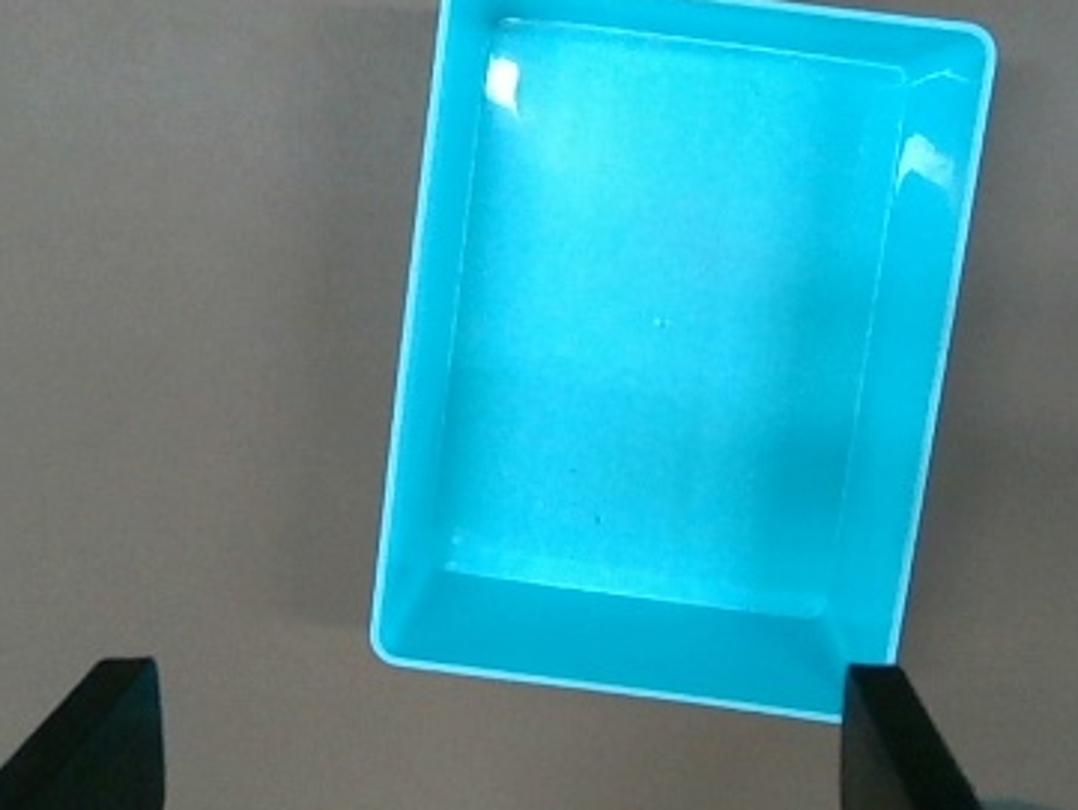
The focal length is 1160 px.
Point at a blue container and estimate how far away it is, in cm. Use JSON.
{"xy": [694, 198], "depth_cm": 60.9}
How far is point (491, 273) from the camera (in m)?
0.62
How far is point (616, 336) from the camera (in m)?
0.62
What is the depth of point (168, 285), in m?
0.62
